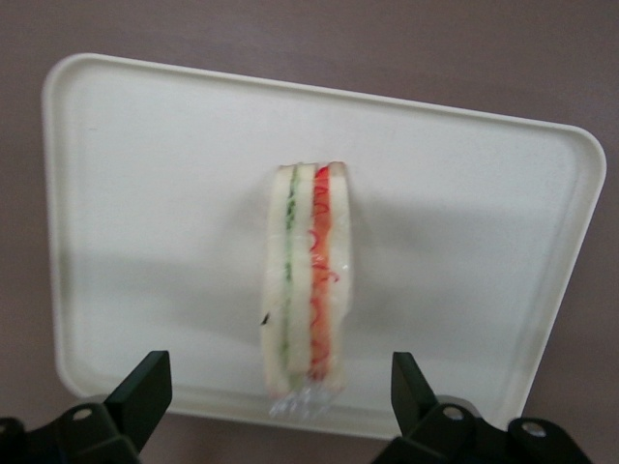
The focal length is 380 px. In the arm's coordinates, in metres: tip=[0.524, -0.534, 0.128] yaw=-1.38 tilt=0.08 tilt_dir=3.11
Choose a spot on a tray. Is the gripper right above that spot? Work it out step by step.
Tray: pixel (146, 193)
Where the gripper would land: (291, 310)
Gap right in the image ≈ -0.108 m
Gap up in the image ≈ 0.058 m
Image right, in the arm's axes = (cos(yaw), sin(yaw)) = (cos(-1.38), sin(-1.38)) = (0.190, -0.982)
Image up, in the arm's axes = (-sin(yaw), cos(yaw)) = (0.982, 0.190)
Move = gap right × image right + gap up × image up = -0.108 × (0.190, -0.982) + 0.058 × (0.982, 0.190) = (0.036, 0.117) m
Target = tip + move = (0.524, -0.534) + (0.036, 0.117) = (0.560, -0.417) m
Distance to move = √(0.036² + 0.117²) = 0.122 m
Lined up (within 0.02 m)? 0.122 ≥ 0.02, so no
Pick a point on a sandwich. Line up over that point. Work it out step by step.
Sandwich: pixel (309, 280)
Where the gripper would land: (291, 310)
Gap right in the image ≈ 0.010 m
Gap up in the image ≈ 0.014 m
Image right, in the arm's axes = (cos(yaw), sin(yaw)) = (cos(-1.38), sin(-1.38)) = (0.190, -0.982)
Image up, in the arm's axes = (-sin(yaw), cos(yaw)) = (0.982, 0.190)
Move = gap right × image right + gap up × image up = 0.010 × (0.190, -0.982) + 0.014 × (0.982, 0.190) = (0.016, -0.007) m
Target = tip + move = (0.524, -0.534) + (0.016, -0.007) = (0.540, -0.541) m
Distance to move = √(0.016² + (-0.007)²) = 0.017 m
Lined up already (within 0.02 m)? 0.017 < 0.02, so yes
